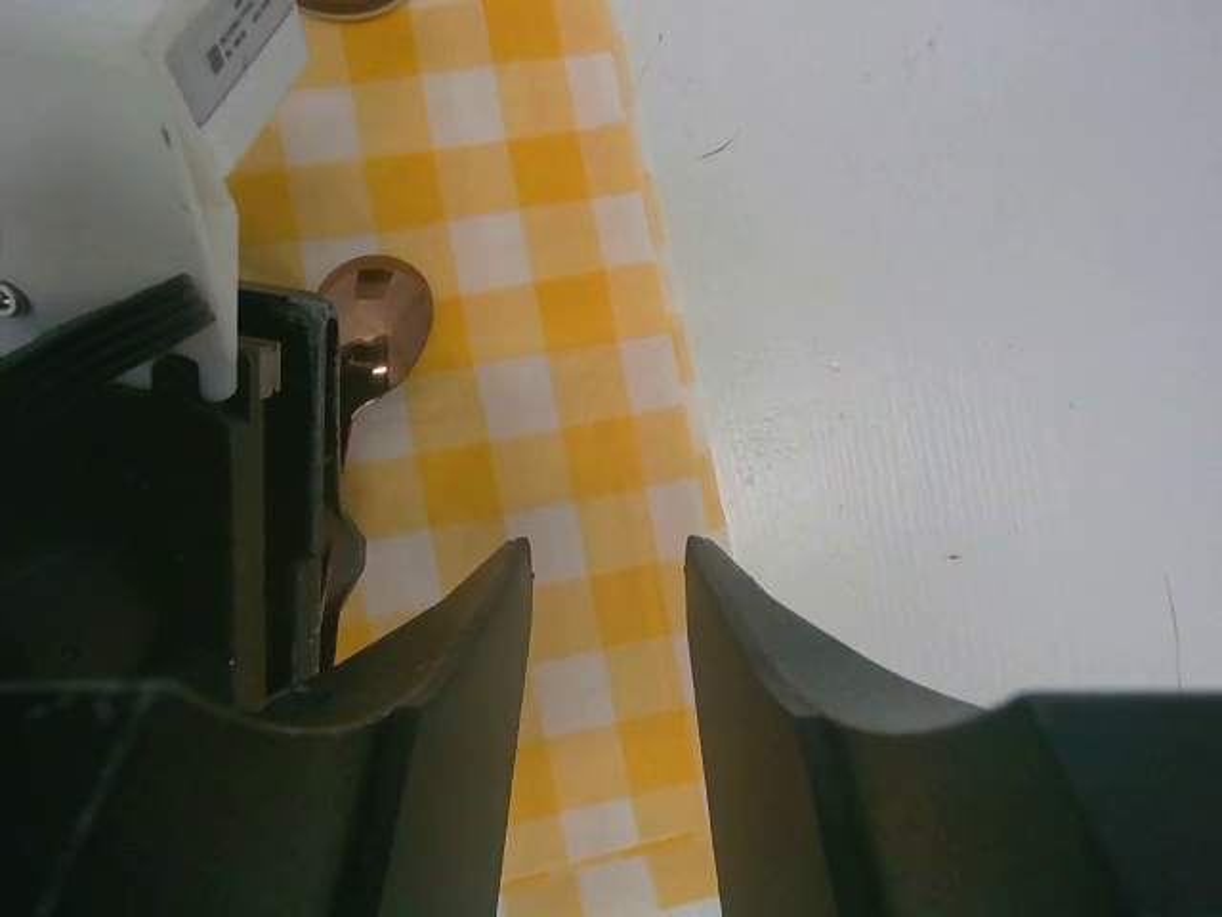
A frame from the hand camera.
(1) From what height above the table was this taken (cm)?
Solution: Approximately 26.0 centimeters
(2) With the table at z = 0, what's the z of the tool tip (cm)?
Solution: Approximately 11.0 centimeters
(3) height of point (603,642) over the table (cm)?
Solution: Approximately 0.0 centimeters
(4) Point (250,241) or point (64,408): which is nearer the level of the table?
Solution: Point (250,241)
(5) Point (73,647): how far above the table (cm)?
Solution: Approximately 14.4 centimeters
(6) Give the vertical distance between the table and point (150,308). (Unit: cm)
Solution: Approximately 14.3 centimeters
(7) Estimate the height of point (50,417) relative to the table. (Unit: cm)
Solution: Approximately 14.4 centimeters
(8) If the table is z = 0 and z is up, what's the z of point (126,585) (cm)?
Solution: Approximately 13.5 centimeters
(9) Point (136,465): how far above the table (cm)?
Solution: Approximately 13.5 centimeters
